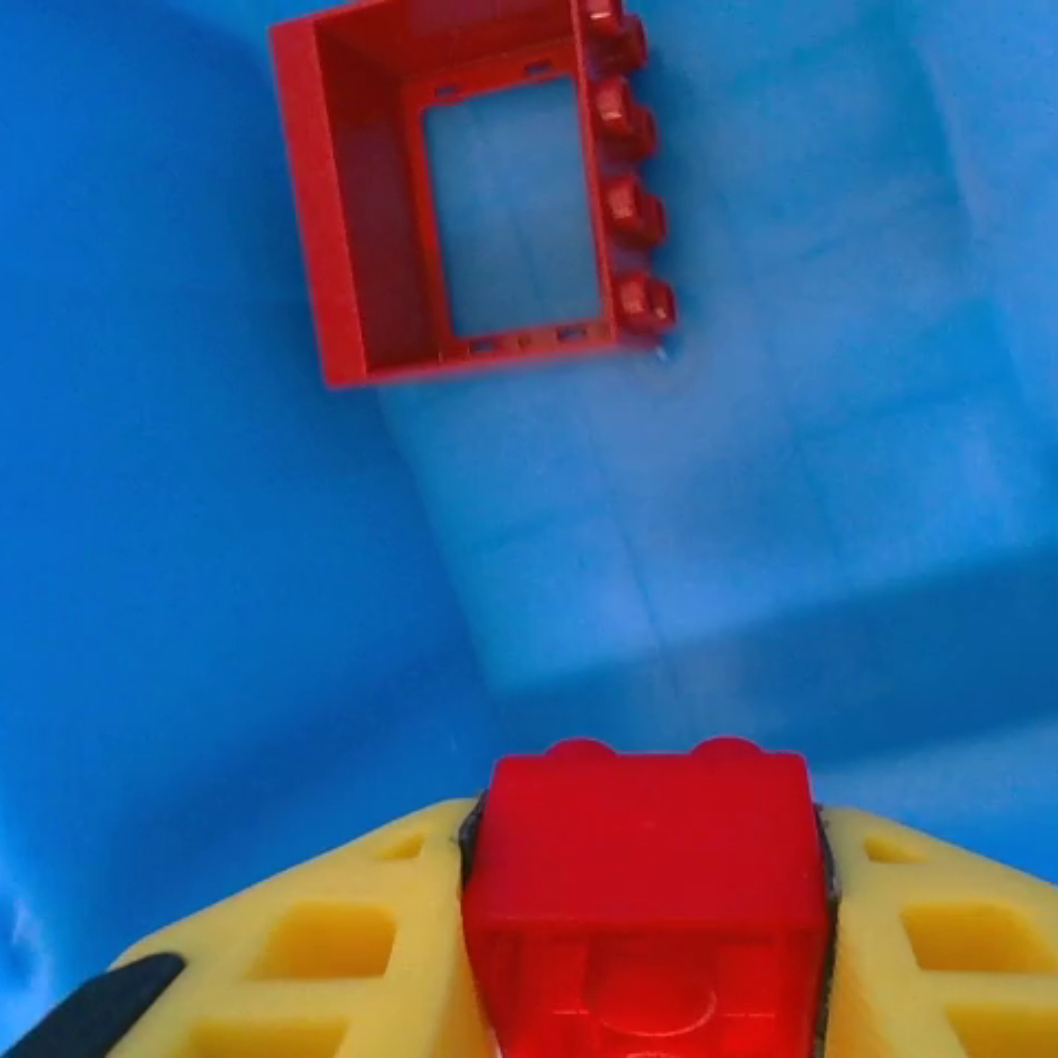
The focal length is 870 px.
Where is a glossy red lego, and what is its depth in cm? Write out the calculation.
Position in the image: (644, 902)
Edge pixels: (463, 898), (827, 898)
Apparent span = 827 − 463 = 364 px
Real span ≈ 3.0 cm
Depth = focal length × real span ÷ apparent span = 870 × 3.0 ÷ 364 = 7.2 cm
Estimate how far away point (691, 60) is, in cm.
16.4
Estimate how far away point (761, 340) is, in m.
0.169
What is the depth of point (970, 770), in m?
0.173
